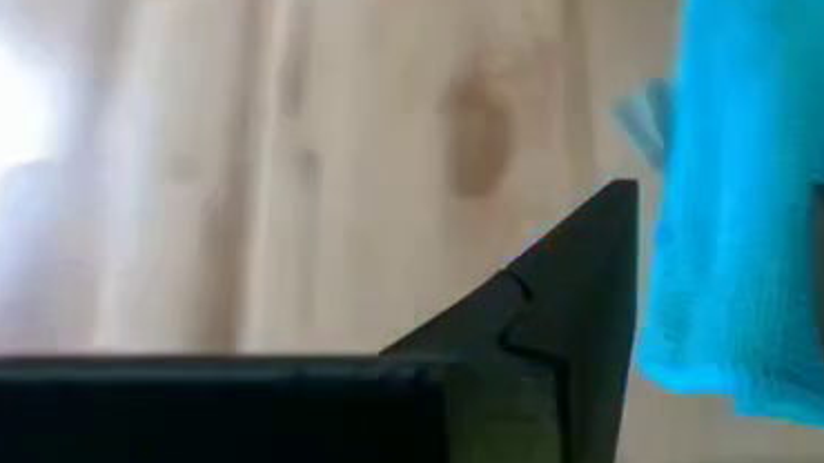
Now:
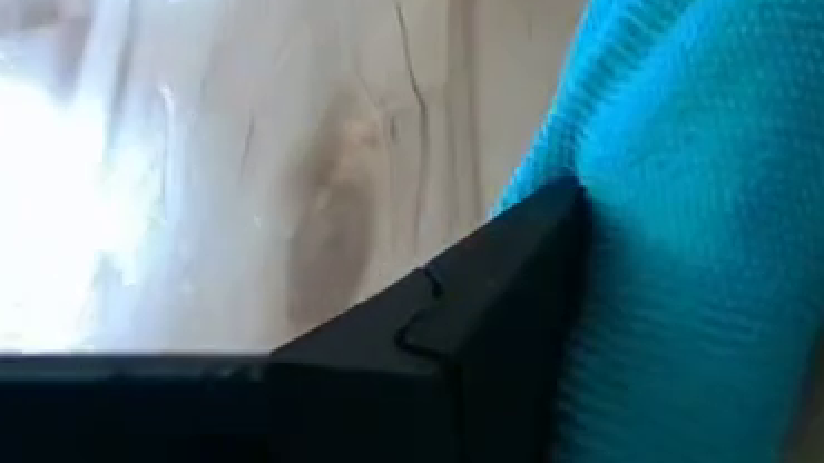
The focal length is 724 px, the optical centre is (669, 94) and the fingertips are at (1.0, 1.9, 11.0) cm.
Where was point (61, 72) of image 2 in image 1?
[249, 22]
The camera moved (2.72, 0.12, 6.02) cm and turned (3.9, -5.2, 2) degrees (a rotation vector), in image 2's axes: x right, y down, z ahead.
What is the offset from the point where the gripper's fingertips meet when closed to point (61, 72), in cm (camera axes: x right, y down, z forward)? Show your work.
Match in image 1: (249, 22)
Lens distortion: small
Corrected for the turn = (249, 22) rotated by (-3.9, 5.2, -2) degrees = (333, 87)
Shift in x = 333 − 61 = 272 px
Pixels from centre = 333 − 669 = -336 px
Depth = (focal length × move right − pixels from centre × move ahead) ÷ shift = (724 × 2.72 − (-336) × 6.02) ÷ 272 = (1969.28 − (-2022.72)) ÷ 272 = 3992 ÷ 272 = 14.7 cm
Right of the camera ≈ -12.5 cm
Down from the camera ≈ -0.4 cm
Offset = (right, down, depth) − fingertips = (-12.5, -0.4, 14.7) − (1.0, 1.9, 11.0) = (-13.5, -2.3, 3.7) cm
Between the fingers? no
